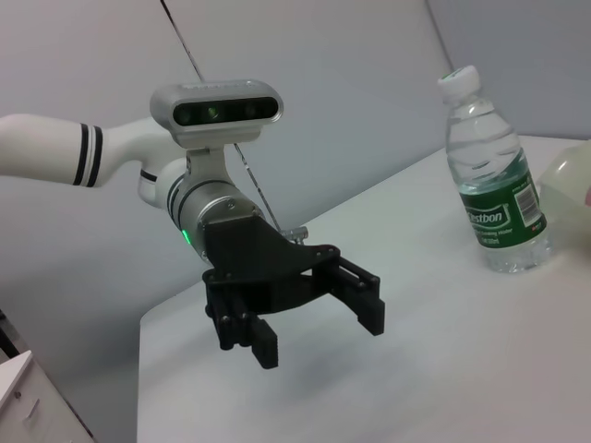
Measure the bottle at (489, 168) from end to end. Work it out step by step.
True span ≈ 18.1 cm
Edge pixels: (456, 70), (523, 269)
Span in pixels = √((523 - 456)² + (269 - 70)²) = 210 px
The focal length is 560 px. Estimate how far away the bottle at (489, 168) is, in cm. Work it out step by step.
Depth = focal length · true span / span in pixels = 560 · 18.1 / 210 = 48.3 cm
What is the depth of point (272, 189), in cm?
90.2
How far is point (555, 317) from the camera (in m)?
0.422
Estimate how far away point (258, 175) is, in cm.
89.0
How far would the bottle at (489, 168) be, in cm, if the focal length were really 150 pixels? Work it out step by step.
Depth = focal length · true span / span in pixels = 150 · 18.1 / 210 = 12.9 cm
